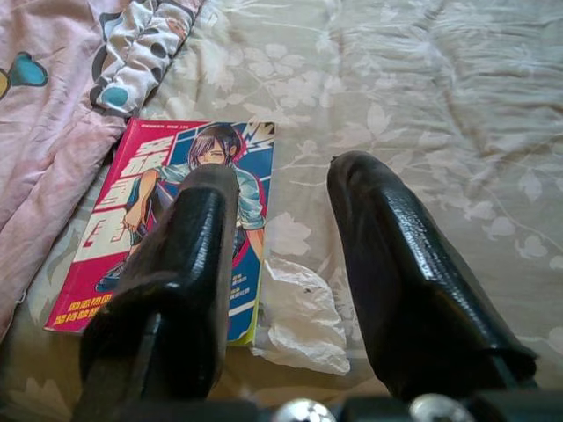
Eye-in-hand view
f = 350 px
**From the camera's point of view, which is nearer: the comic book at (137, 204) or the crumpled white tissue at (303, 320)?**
The crumpled white tissue is nearer the lens.

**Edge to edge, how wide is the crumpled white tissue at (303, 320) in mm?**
About 56 millimeters.

